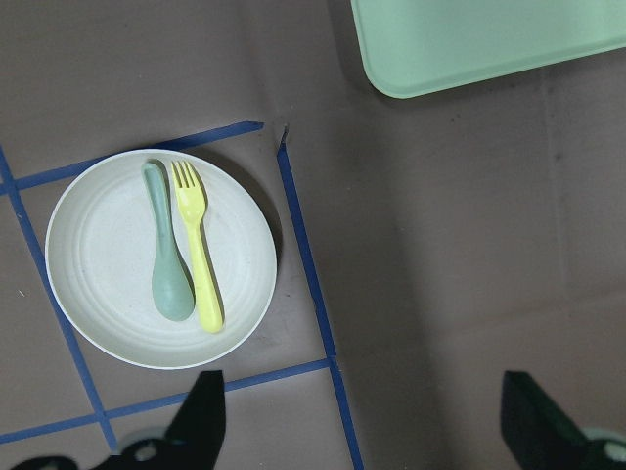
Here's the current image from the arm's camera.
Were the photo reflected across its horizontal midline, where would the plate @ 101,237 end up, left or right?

left

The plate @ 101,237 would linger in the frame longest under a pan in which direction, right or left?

left

